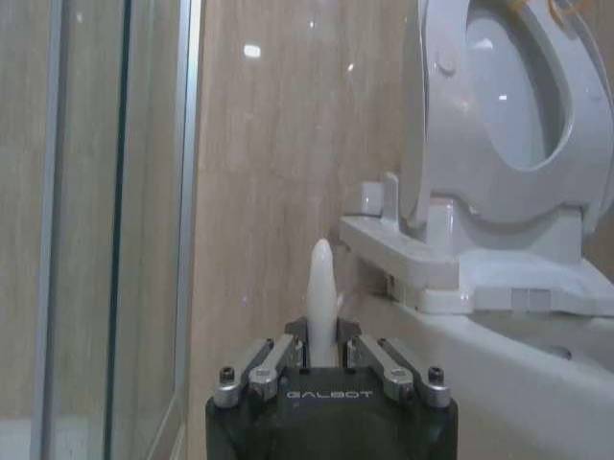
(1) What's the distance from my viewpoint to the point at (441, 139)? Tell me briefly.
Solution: 51.3cm or so.
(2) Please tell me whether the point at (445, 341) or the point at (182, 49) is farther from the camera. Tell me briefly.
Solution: The point at (182, 49), I'd say.
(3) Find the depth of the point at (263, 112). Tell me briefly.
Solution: 81.9cm.
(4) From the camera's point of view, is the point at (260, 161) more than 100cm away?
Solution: Nope.
